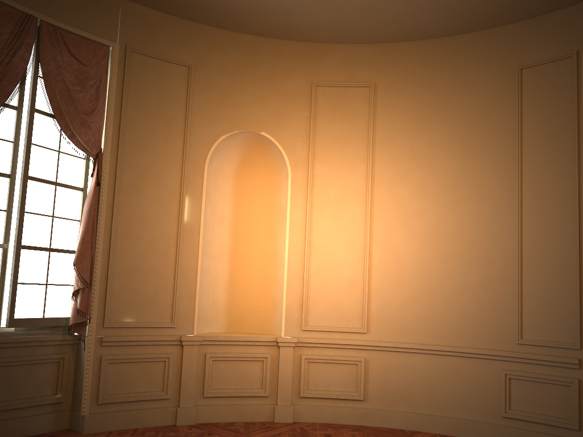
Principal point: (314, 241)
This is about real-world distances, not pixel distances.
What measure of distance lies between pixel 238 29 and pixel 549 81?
3319mm

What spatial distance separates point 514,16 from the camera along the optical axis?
514cm

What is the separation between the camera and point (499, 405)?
4937mm

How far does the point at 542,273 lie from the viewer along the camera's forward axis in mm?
4833

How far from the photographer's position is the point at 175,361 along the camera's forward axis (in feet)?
16.9

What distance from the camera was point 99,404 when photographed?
4.75m

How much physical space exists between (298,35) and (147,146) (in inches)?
83.3

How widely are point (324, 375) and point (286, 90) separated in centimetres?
321

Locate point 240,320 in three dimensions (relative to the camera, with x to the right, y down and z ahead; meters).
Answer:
(-0.86, 0.92, 5.86)

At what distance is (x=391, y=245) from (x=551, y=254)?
1.59m

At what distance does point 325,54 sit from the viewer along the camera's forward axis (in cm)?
583

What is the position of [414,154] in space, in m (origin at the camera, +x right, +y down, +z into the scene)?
(1.10, -0.96, 5.57)

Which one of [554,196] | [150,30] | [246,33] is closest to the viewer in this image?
[554,196]

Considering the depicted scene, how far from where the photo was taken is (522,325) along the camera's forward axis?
193 inches

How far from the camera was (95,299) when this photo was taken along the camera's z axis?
478 centimetres

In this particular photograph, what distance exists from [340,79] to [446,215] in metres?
1.98

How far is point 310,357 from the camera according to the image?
5460 mm

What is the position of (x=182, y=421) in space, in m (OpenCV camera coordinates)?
(-1.33, 1.81, 5.07)

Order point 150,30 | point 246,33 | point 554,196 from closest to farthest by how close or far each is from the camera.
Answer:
point 554,196 → point 150,30 → point 246,33

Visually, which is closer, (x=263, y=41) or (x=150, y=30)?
(x=150, y=30)

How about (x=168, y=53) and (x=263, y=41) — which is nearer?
(x=168, y=53)

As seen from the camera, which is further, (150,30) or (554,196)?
(150,30)

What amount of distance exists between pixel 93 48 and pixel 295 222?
2.65 m
